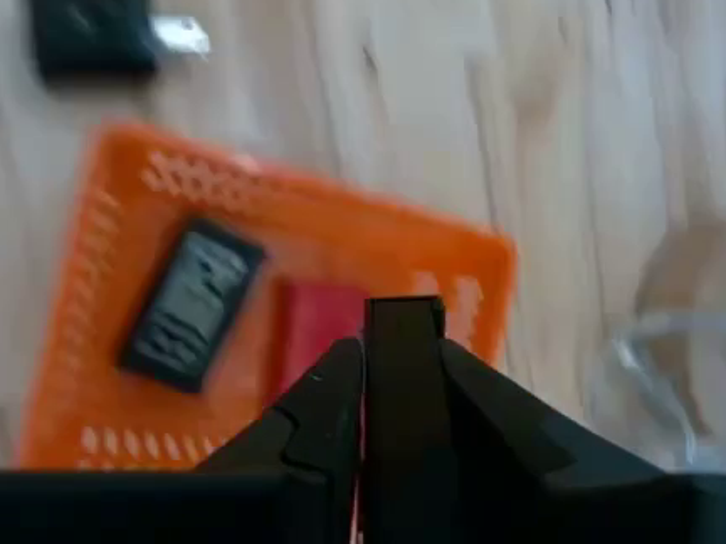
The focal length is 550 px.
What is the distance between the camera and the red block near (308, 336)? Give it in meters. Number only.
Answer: 0.216
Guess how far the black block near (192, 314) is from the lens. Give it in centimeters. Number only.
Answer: 20.0
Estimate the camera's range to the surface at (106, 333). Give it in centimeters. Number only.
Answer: 19.6
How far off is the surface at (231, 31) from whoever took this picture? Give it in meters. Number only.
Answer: 0.215
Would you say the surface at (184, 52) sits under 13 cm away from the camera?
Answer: No
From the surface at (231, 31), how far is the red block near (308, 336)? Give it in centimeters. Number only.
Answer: 12.6
